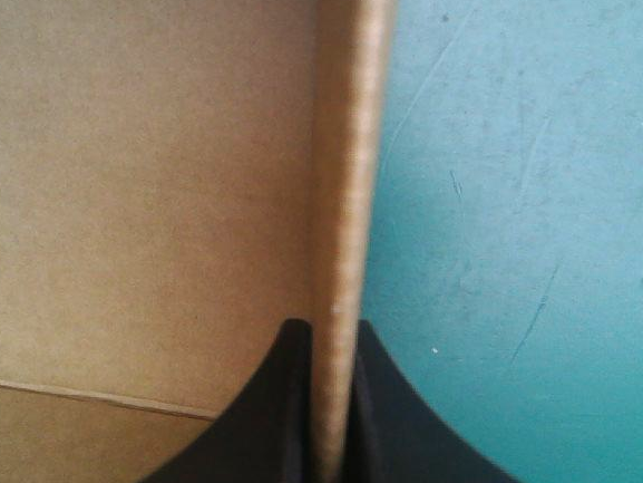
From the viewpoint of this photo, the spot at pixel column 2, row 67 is 18.6 cm away.
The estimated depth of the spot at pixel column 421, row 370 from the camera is 20.9 cm.
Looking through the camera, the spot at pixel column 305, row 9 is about 17.4 cm away.
